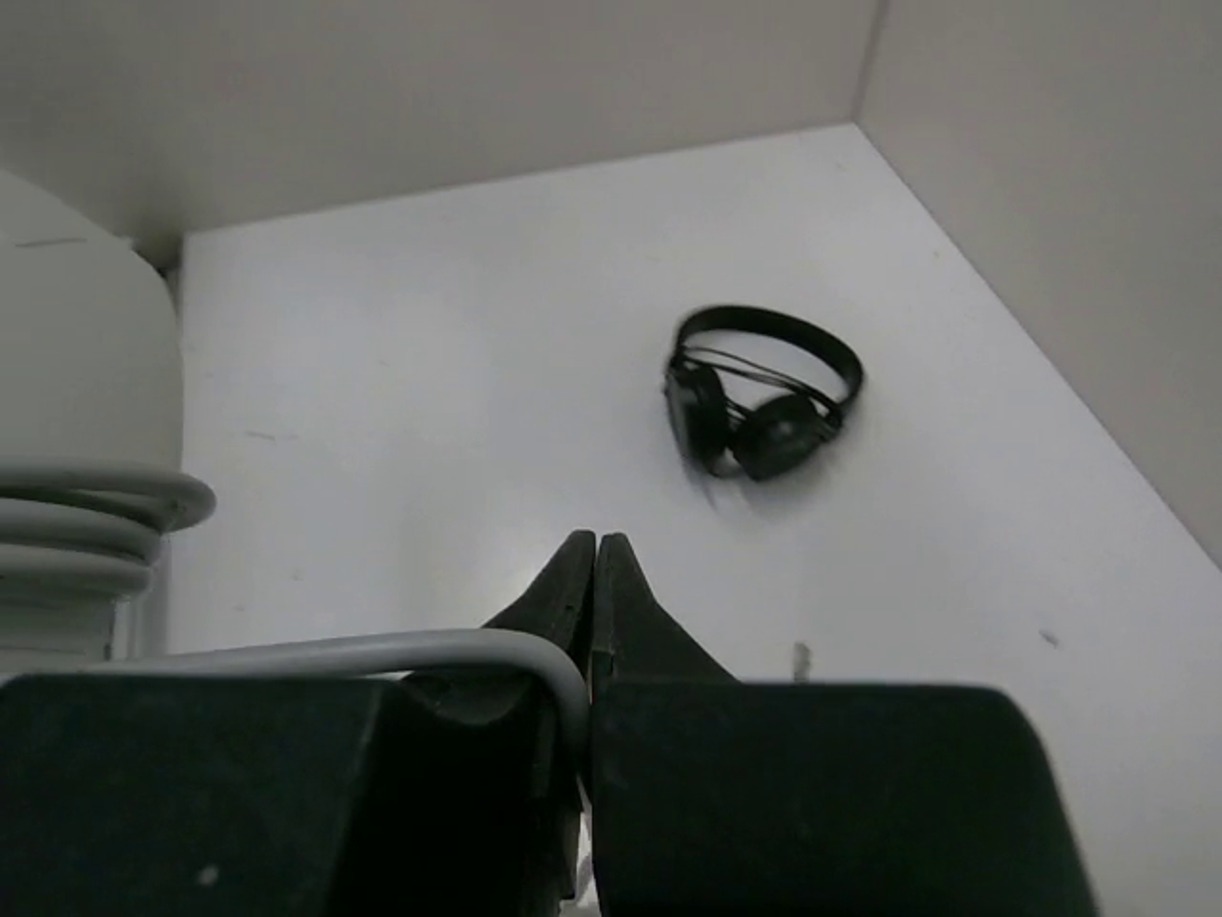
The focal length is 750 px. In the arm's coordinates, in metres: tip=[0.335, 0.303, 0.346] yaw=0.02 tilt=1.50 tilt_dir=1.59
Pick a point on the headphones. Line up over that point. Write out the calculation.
Headphones: at (770, 438)
Spot straight below the gripper: (600, 836)
Offset right in the image ≈ 0.107 m
Offset up in the image ≈ 0.234 m
Image right, in the arm's axes = (cos(yaw), sin(yaw)) = (cos(0.02), sin(0.02)) = (1.000, 0.020)
Image up, in the arm's axes = (-sin(yaw), cos(yaw)) = (-0.020, 1.000)
Move = offset right · image right + offset up · image up = 0.107 · (1.000, 0.020) + 0.234 · (-0.020, 1.000) = (0.102, 0.236) m
New position = tip + move = (0.335, 0.303) + (0.102, 0.236) = (0.437, 0.539) m
Length of the move = √(0.102² + 0.236²) = 0.257 m
Lined up before the move (within 0.02 m)? 0.257 ≥ 0.02, so no
